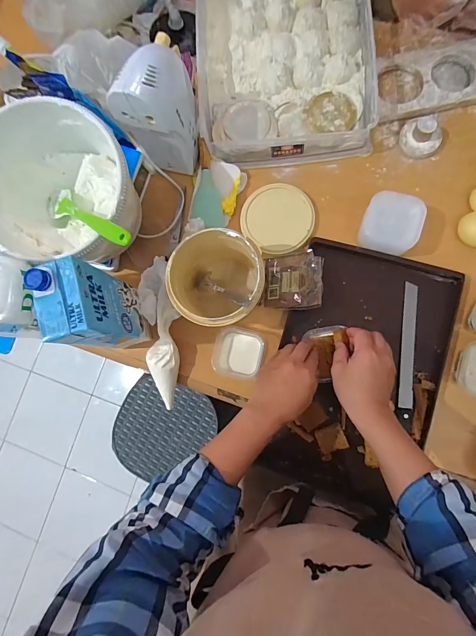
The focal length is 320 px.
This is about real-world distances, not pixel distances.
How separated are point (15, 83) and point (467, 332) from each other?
0.857m

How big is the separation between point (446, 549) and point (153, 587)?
0.851ft

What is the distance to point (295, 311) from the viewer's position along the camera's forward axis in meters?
0.512

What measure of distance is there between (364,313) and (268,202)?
0.816 feet

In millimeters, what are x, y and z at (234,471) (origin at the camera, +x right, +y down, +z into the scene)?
(-4, 175, 365)

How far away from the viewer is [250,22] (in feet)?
1.823

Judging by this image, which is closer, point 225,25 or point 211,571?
point 211,571

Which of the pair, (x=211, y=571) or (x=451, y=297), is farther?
(x=451, y=297)

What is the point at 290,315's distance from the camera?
0.514m

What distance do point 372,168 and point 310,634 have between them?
0.598 meters

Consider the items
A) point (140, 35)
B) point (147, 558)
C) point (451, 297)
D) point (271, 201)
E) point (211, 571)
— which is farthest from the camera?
point (140, 35)

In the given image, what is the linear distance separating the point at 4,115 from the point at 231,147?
12.57 inches

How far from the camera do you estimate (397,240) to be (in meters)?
0.488

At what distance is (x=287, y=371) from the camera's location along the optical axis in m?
0.402

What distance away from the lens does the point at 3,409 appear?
1379 mm

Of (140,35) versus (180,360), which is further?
(140,35)

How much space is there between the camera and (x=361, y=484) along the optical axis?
18.51 inches

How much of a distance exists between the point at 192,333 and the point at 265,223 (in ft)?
0.743

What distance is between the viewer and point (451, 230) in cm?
51.0

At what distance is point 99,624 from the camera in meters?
0.231

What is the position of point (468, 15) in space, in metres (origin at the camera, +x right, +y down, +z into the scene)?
(0.283, -0.371, 0.390)

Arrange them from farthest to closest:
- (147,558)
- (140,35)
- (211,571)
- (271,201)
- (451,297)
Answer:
(140,35), (271,201), (451,297), (211,571), (147,558)

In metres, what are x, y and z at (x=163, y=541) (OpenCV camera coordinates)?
(-0.068, 0.204, 0.290)
